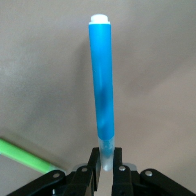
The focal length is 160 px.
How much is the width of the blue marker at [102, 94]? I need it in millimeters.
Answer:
15mm wide.
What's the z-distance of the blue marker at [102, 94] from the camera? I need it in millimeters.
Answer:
Roughly 120mm.
